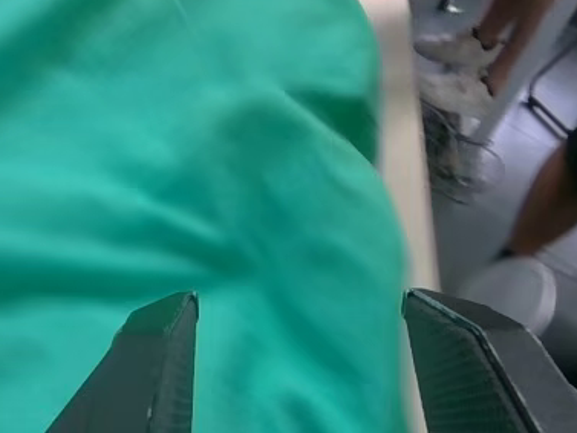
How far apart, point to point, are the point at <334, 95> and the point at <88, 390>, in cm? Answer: I'd say 17.4 cm.
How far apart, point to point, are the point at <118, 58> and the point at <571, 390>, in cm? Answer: I'd say 19.7 cm.
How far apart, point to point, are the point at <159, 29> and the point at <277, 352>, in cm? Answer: I'd say 14.3 cm.
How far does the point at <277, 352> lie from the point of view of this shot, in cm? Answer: Somewhere near 14.9 cm.
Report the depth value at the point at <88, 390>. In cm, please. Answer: The depth is 6.8 cm.
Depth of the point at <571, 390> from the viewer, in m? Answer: That's 0.070 m.
